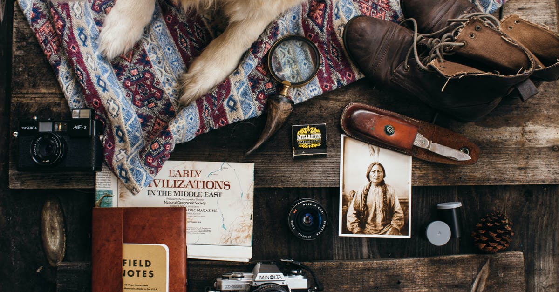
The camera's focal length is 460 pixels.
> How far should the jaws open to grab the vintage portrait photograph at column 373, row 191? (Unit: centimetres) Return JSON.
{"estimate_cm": 10.3}
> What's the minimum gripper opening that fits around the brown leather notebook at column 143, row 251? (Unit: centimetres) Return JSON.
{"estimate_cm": 12.4}
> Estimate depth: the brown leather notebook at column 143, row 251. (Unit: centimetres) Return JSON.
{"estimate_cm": 61.1}
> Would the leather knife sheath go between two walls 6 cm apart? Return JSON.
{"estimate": true}
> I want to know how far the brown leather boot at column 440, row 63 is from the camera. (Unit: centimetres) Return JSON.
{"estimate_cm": 60.5}
